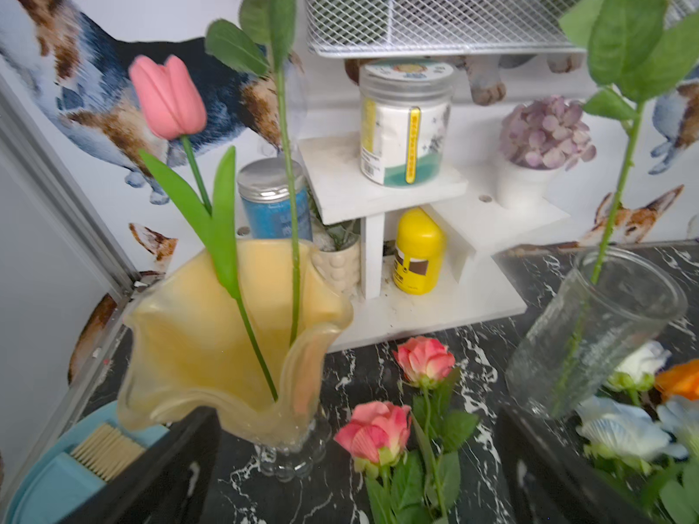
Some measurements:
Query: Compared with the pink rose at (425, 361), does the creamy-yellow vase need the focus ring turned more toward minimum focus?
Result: yes
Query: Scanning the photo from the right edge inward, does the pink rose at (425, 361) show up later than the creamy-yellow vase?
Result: no
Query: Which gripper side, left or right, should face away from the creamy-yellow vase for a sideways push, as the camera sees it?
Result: right
